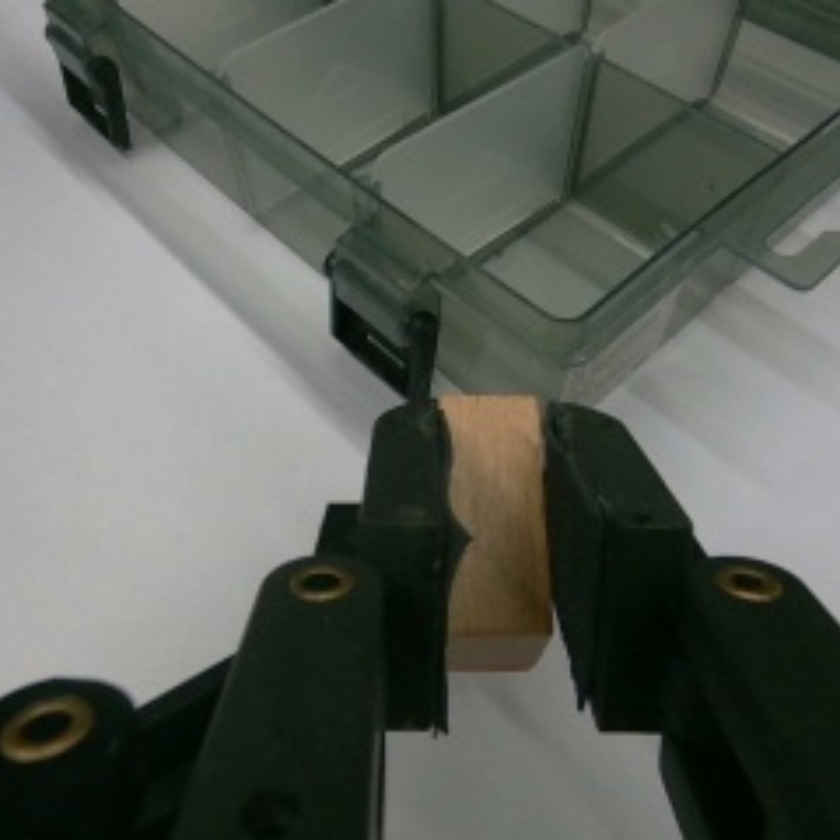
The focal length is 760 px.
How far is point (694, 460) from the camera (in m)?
0.154
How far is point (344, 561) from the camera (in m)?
0.069
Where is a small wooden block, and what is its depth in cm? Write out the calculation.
Location: (498, 628)
Edges: (494, 395), (501, 668)
Apparent span = sqrt((501 - 494)^2 + (668 - 395)^2) = 273 px
Actual span: about 3.4 cm
Distance from the camera = focal length * actual span / apparent span = 760 * 3.4 / 273 = 9.5 cm
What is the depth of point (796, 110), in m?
0.207
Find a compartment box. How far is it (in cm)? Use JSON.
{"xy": [530, 162], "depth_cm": 17.3}
